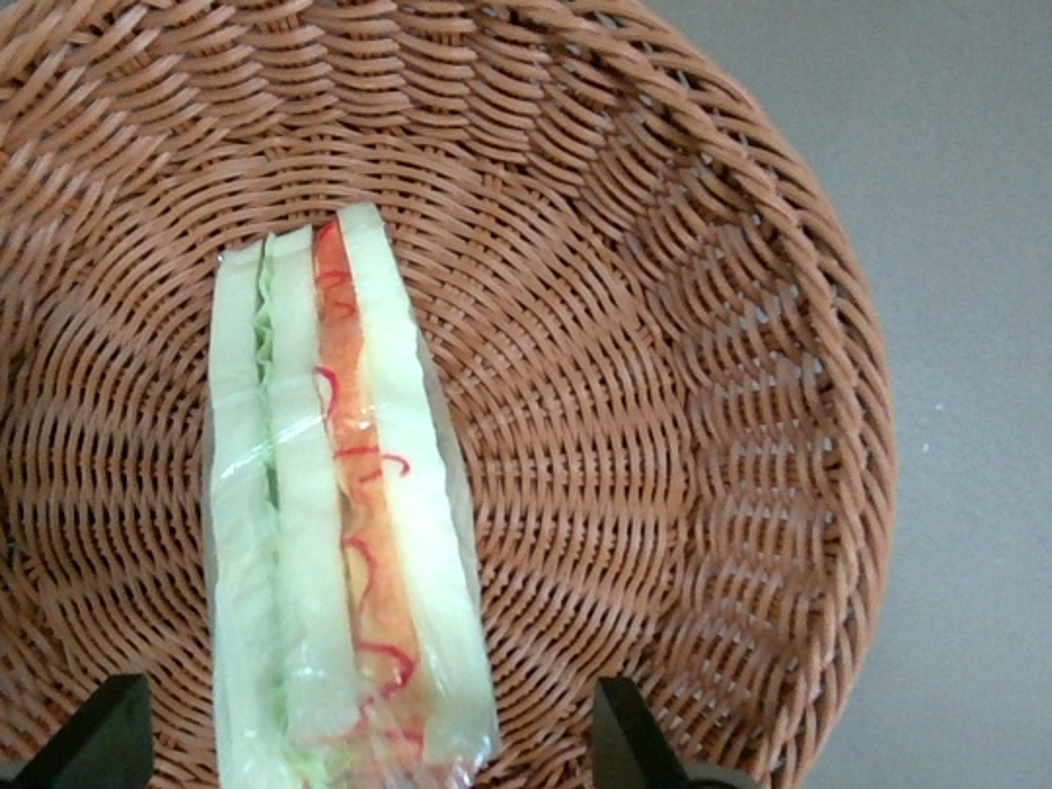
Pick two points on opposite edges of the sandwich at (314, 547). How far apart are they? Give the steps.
True size ~ 5.4 cm
Edge pixels: (206, 561), (471, 529)
Apparent size = sqrt((471 - 206)**2 + (561 - 529)**2) = 267 px
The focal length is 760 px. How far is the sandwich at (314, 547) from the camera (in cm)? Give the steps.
Distance from the camera = focal length * true size / apparent size = 760 * 5.4 / 267 = 15.4 cm
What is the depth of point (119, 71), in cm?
19.3
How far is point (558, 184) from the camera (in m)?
0.222
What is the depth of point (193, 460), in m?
0.231
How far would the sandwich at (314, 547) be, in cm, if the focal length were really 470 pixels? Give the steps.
Distance from the camera = focal length * true size / apparent size = 470 * 5.4 / 267 = 9.5 cm
